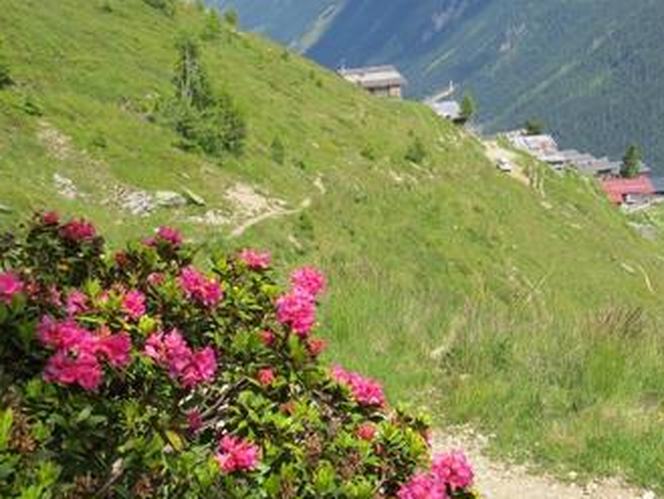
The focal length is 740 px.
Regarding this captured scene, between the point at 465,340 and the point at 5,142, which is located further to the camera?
the point at 5,142

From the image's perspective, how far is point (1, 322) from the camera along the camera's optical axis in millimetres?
2867

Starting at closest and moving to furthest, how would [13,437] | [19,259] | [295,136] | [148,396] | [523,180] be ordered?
1. [13,437]
2. [148,396]
3. [19,259]
4. [295,136]
5. [523,180]

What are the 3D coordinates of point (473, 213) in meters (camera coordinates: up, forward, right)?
(1.73, 36.28, 6.94)

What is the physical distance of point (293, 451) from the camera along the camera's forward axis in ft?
10.2

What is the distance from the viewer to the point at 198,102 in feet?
102

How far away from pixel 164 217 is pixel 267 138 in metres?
13.6

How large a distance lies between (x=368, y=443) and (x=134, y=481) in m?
1.05

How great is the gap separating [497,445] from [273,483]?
5.11 meters

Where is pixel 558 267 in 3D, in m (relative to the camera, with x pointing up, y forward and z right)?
(-0.90, 35.07, 10.86)

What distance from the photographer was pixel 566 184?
188 feet

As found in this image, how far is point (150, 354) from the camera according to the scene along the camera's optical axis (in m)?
3.17

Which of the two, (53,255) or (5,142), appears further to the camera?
(5,142)

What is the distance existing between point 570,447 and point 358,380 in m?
4.13

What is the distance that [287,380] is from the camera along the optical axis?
359 cm

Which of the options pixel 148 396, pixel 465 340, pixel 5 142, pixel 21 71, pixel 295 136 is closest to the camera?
pixel 148 396

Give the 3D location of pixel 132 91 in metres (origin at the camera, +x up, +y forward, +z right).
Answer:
(6.06, 30.08, -7.76)

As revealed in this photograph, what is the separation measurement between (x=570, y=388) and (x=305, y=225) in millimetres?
16796

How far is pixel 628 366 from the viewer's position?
847 centimetres

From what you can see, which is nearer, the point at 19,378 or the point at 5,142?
the point at 19,378

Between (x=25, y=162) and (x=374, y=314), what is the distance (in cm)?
1324

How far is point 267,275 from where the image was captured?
4326 mm

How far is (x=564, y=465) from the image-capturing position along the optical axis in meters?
6.96
